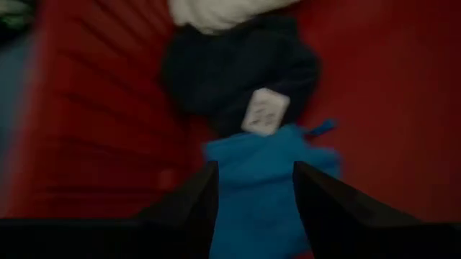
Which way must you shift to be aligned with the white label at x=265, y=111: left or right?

Right

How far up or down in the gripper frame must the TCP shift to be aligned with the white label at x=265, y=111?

Down 0.9 inches

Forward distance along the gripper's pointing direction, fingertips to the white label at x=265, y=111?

6.8 inches

